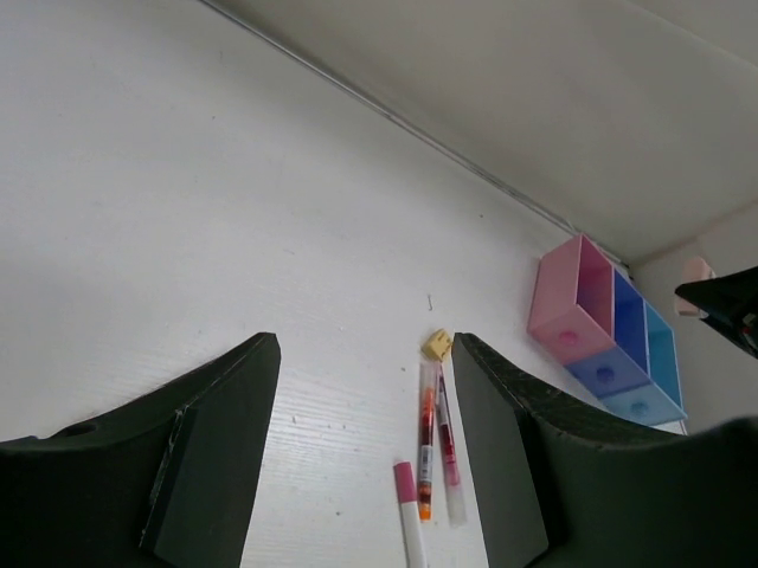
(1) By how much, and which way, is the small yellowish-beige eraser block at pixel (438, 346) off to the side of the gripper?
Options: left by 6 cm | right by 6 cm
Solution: right by 6 cm
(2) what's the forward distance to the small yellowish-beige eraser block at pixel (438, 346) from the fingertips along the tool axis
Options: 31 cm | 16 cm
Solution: 16 cm
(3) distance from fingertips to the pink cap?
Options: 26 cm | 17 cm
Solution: 26 cm
